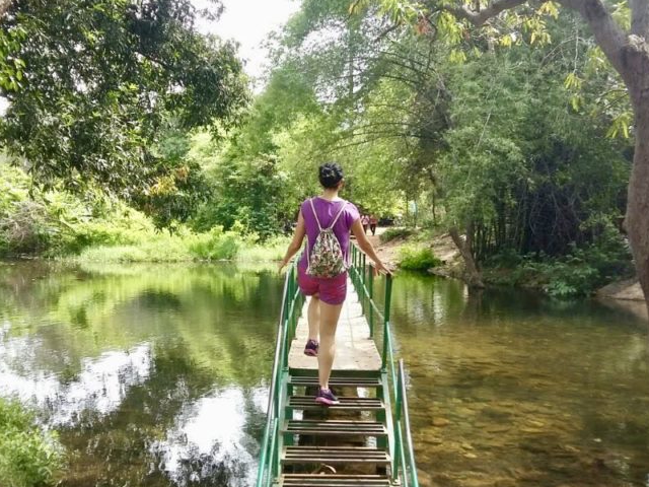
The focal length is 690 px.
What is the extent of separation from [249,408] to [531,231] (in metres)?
16.8

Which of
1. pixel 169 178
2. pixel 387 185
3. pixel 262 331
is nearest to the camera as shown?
pixel 169 178

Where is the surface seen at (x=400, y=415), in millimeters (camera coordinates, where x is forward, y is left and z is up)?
(4728, -512, -1172)

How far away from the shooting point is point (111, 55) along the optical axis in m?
10.1

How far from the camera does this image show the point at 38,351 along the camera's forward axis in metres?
12.9

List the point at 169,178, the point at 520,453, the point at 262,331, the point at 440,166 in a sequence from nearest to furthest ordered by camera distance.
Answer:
the point at 520,453 → the point at 169,178 → the point at 262,331 → the point at 440,166

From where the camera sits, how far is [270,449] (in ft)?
14.3

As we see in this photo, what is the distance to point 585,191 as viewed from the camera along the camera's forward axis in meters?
21.9

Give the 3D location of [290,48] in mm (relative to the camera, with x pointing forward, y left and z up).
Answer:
(24155, 1211, 6906)

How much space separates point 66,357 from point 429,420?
7.01m

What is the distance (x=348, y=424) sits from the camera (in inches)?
226

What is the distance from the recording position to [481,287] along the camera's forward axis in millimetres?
23730

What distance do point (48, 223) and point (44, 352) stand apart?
23476 millimetres

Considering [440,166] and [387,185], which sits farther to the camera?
[387,185]

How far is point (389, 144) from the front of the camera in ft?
79.5

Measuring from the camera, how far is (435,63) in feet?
71.0

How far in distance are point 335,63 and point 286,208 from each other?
19667 millimetres

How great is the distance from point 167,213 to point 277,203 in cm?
3133

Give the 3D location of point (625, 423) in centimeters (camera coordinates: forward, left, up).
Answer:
(880, -374, -225)

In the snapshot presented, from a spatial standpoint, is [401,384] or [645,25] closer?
[401,384]

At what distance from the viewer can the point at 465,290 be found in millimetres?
23228

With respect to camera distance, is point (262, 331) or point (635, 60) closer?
point (635, 60)

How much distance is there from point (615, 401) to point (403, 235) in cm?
3002
